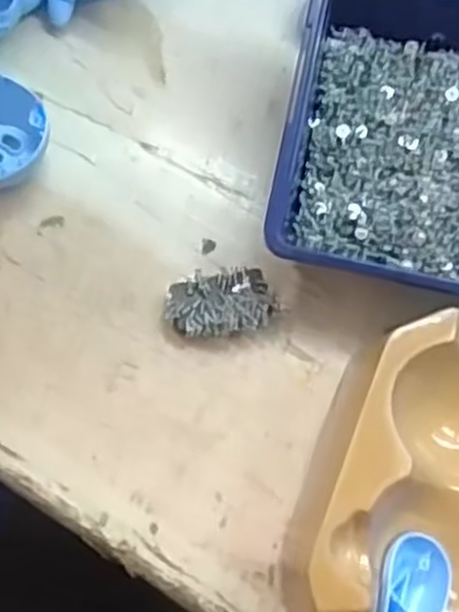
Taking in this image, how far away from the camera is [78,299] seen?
1.312 ft

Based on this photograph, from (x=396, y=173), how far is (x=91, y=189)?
169mm

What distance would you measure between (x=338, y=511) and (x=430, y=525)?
0.05 meters

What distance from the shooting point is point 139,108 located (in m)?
0.44

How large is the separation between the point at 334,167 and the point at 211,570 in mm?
217

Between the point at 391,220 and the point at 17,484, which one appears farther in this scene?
the point at 391,220

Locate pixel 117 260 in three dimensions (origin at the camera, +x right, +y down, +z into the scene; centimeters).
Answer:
(-6.2, -2.5, 41.1)

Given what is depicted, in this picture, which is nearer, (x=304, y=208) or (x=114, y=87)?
(x=304, y=208)

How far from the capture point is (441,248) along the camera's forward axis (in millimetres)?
403

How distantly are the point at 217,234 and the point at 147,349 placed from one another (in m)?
0.08

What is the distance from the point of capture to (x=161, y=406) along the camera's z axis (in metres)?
0.39

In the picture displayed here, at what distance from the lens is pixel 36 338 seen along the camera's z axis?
389mm

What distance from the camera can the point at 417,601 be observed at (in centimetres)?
35.2

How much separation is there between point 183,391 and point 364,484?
0.10 meters

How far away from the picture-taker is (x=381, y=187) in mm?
419

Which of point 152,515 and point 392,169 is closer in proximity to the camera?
point 152,515

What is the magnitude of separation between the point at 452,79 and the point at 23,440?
0.30 m

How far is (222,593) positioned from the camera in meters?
0.37

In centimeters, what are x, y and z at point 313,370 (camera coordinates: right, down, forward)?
(4.2, 3.3, 40.1)

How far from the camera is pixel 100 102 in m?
0.44

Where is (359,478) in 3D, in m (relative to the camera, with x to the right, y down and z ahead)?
(0.054, 0.073, 0.337)
